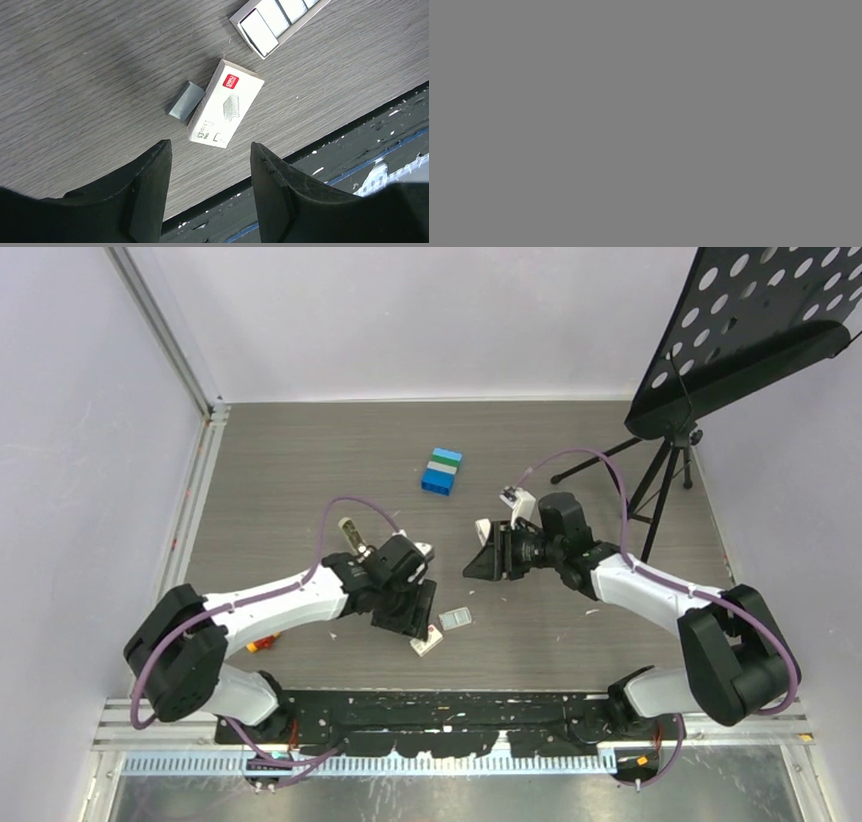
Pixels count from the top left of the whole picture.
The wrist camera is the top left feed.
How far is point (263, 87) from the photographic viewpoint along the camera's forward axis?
18.5 cm

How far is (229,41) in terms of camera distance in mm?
158

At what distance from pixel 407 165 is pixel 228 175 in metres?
0.241

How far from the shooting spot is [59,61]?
0.134 m

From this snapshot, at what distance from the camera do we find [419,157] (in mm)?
313

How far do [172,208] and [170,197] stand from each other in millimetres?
14

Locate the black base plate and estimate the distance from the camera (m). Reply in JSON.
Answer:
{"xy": [350, 150], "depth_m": 0.260}

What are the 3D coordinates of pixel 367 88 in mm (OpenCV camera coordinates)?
(132, -29, 220)

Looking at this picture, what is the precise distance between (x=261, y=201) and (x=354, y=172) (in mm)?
223

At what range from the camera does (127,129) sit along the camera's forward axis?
0.555 ft

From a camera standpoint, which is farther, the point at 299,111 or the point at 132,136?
the point at 299,111

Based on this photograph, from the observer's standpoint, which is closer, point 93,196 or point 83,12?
point 93,196

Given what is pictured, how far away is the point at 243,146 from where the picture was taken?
21.1cm

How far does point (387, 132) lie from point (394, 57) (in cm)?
8.9

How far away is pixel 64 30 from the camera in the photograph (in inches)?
4.98

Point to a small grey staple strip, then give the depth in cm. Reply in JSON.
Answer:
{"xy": [185, 100], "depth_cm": 16.8}

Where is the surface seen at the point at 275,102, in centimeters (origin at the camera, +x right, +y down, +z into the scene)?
(4.6, -1.5, 19.6)

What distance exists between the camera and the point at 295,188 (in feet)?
0.260

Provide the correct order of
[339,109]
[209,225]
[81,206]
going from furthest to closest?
[209,225] > [339,109] > [81,206]
